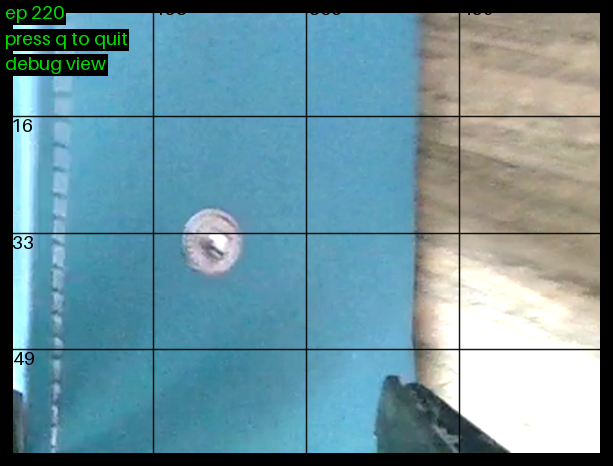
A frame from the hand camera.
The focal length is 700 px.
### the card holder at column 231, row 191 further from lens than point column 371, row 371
No.

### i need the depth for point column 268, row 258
101 millimetres.

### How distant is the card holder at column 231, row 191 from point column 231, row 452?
37 millimetres.

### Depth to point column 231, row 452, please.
102 millimetres.

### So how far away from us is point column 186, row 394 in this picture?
95 millimetres.

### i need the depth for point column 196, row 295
93 millimetres.

